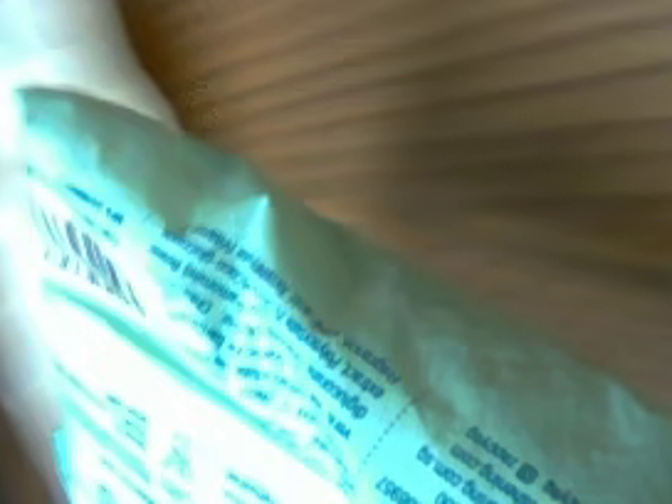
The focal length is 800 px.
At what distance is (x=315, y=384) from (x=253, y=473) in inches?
0.70

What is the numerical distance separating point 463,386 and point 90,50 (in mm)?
195

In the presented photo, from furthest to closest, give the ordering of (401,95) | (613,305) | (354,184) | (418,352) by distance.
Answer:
(354,184) → (401,95) → (613,305) → (418,352)

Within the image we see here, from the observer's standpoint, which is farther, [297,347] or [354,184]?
[354,184]

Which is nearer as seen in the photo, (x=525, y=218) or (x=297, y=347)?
(x=297, y=347)

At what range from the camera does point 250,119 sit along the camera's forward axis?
242mm

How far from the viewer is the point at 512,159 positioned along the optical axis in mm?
173

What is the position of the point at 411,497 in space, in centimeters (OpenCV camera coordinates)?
(0.7, 2.2, 7.0)

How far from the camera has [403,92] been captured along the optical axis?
193mm

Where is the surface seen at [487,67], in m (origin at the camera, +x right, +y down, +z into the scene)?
(0.033, -0.040, 0.172)

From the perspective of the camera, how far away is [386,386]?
0.245 feet

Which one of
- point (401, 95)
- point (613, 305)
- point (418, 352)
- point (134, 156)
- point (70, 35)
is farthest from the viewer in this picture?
point (70, 35)

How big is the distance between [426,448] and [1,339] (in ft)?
1.433

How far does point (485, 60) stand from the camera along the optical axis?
173 mm

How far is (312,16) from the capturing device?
0.210m

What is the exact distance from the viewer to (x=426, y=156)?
193mm

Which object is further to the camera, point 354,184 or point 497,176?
point 354,184

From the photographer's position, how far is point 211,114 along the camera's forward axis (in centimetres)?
25.6

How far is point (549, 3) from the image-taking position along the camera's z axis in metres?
0.157

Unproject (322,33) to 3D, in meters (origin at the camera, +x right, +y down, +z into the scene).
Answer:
(-0.002, -0.055, 0.210)

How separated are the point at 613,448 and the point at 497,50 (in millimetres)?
118

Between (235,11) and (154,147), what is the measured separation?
0.141 metres

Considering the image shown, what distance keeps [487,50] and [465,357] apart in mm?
112
